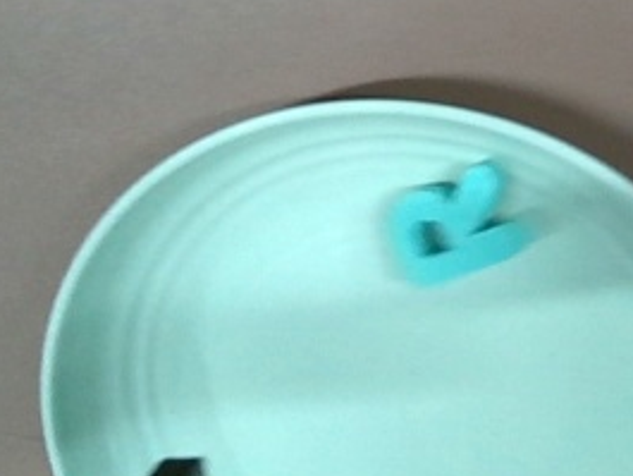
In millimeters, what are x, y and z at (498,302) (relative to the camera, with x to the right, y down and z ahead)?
(51, 18, 254)

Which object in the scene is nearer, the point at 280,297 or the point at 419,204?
the point at 419,204

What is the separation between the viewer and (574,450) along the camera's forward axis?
10.46 inches

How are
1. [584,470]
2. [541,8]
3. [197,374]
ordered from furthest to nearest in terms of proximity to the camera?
1. [197,374]
2. [584,470]
3. [541,8]

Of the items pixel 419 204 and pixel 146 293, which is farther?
pixel 146 293

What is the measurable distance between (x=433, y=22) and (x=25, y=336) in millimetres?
160

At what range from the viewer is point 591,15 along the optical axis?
222mm

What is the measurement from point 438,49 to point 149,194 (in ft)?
0.274

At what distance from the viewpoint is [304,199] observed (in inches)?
10.06

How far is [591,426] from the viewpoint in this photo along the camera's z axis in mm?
261

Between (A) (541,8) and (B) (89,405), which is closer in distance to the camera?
(A) (541,8)

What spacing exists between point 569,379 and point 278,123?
4.29 inches

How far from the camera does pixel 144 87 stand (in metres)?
0.263

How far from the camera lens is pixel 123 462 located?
0.969 feet

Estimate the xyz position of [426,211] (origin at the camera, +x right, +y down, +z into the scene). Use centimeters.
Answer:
(2.9, -0.7, 24.4)

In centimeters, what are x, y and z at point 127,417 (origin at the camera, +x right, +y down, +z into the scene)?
(-5.4, 5.2, 29.1)

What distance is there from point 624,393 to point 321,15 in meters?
0.134

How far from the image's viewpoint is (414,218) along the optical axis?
0.801 feet

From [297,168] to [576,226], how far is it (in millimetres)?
75

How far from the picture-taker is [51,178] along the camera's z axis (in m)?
0.281

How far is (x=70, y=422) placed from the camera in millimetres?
284

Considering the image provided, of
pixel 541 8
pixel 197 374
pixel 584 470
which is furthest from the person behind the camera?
pixel 197 374

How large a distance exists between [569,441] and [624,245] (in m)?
0.066
